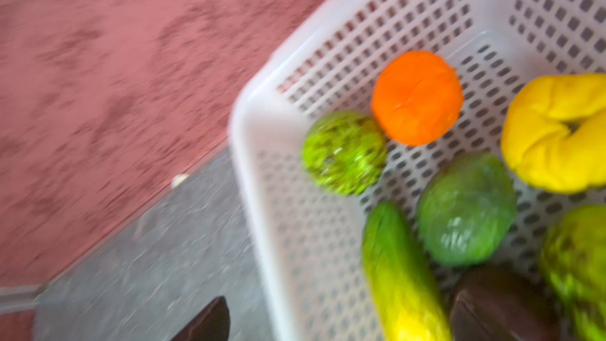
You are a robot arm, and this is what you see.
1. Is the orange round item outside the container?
No, it's inside.
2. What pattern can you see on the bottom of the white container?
It has a regular pattern of small holes.
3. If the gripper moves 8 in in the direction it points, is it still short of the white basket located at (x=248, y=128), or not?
no
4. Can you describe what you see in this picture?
A white plastic basket holds several colourful fruit- and vegetable-like items, next to a grey surface and a reddish-pink area.
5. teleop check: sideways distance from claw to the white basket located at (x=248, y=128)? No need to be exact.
3 in left
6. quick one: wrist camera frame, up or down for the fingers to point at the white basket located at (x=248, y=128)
up
